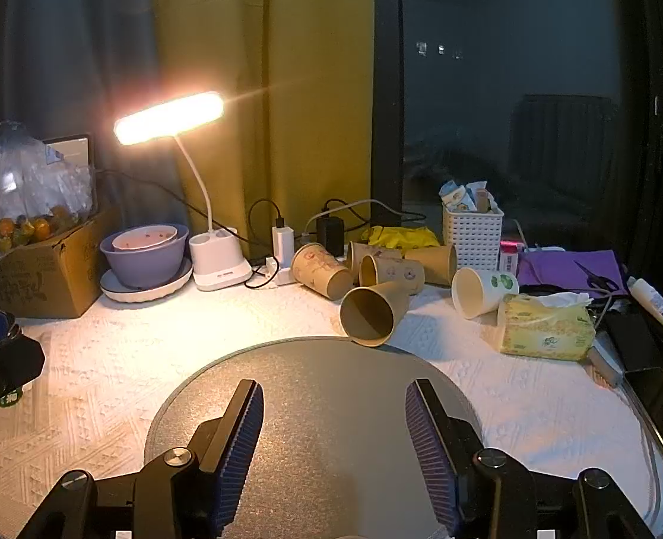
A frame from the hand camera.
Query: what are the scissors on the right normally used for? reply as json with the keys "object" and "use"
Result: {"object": "scissors", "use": "cutting things like paper"}
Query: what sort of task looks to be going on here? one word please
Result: tidying
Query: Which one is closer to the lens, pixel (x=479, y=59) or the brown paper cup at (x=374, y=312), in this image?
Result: The brown paper cup at (x=374, y=312) is closer to the camera.
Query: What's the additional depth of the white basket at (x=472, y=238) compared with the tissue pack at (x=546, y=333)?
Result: About 21.6 cm further away.
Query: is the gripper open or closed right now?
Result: the gripper is open.
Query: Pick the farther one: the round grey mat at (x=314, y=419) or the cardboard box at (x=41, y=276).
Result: Farther: the cardboard box
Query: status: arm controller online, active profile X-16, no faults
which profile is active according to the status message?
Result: X-16
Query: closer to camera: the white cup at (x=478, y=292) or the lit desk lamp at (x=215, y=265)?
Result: The closer one is the white cup.
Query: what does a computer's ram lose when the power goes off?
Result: the data stored in it
